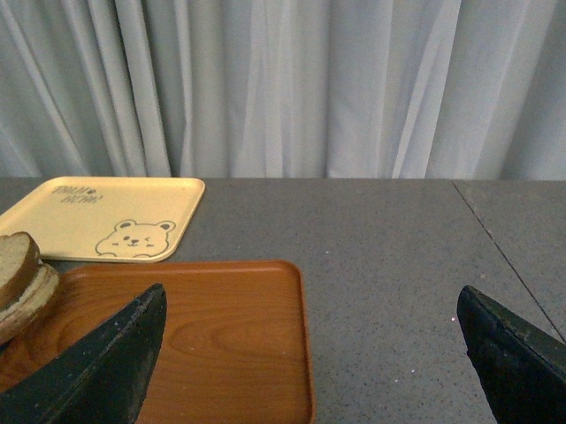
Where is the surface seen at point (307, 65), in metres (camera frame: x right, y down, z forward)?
(0.040, -0.248, 0.577)

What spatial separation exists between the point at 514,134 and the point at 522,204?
0.140m

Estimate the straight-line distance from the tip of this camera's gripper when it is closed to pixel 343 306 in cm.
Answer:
32.3

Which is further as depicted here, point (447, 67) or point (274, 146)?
point (274, 146)

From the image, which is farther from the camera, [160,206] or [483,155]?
[483,155]

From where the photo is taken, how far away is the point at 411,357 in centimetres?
35.2

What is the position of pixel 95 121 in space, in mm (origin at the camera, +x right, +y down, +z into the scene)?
(-341, -173, 637)

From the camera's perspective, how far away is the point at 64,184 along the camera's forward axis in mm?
667

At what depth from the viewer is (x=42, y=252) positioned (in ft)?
1.628

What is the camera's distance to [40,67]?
0.579 metres

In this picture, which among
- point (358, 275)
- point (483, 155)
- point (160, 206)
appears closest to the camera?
point (358, 275)

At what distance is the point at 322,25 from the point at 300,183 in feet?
0.876

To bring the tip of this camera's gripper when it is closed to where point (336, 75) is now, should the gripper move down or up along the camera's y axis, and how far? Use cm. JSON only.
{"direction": "up", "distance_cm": 24.6}

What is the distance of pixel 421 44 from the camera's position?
51.0 cm

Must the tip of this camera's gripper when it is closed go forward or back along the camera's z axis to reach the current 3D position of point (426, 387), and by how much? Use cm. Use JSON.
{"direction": "forward", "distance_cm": 22.6}

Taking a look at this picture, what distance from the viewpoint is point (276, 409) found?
1.013ft

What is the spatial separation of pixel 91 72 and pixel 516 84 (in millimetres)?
694

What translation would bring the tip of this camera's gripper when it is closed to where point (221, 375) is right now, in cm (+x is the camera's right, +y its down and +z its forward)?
(-6.7, 13.1, 23.5)

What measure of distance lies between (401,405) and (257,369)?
0.135 m

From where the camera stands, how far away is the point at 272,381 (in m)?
0.331

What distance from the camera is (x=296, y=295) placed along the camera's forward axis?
0.421 meters

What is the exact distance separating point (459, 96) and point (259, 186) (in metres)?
0.368

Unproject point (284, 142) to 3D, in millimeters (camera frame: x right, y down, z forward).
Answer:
(2, -134, 643)

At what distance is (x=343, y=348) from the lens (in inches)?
14.20

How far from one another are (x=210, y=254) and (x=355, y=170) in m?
0.317

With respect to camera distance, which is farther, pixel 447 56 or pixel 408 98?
pixel 408 98

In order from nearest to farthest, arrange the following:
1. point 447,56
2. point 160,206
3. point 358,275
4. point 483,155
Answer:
point 358,275, point 447,56, point 160,206, point 483,155
